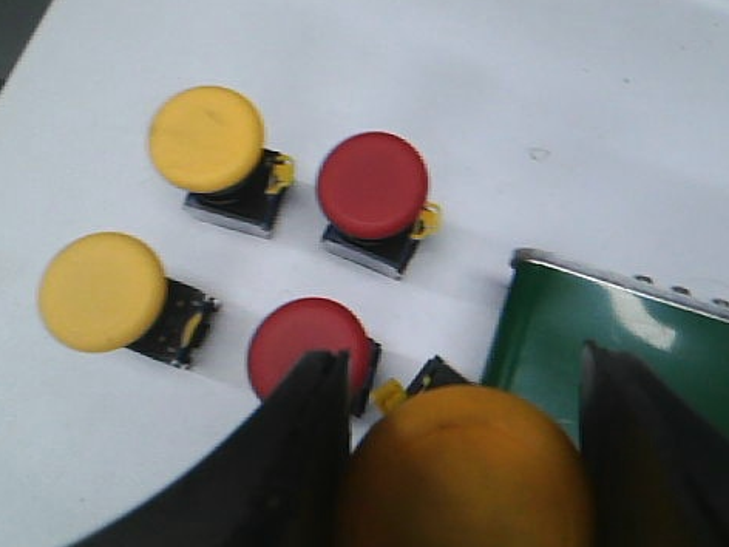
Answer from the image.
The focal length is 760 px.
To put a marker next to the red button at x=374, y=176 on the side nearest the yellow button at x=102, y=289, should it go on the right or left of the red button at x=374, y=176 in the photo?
left
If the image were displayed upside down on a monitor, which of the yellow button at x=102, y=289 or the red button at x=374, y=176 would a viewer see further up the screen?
the yellow button
